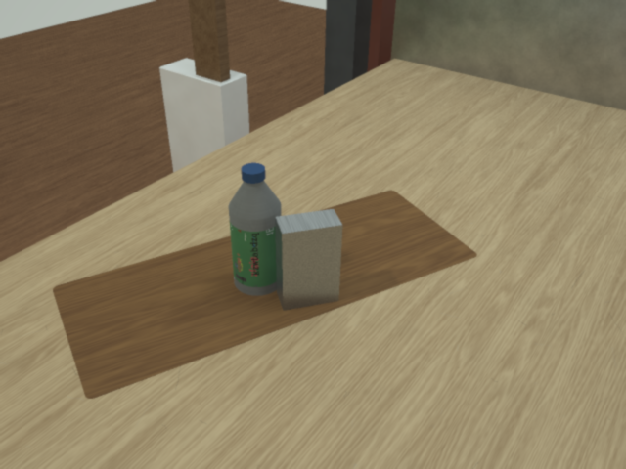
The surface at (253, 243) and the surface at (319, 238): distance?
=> 8.8 cm
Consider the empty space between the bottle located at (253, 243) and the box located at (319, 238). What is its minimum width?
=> 0.5 cm
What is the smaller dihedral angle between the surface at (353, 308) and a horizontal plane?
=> 0°
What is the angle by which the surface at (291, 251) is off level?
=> 90°
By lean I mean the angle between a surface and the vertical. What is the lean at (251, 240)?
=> 0°
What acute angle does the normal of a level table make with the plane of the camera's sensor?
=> 35°
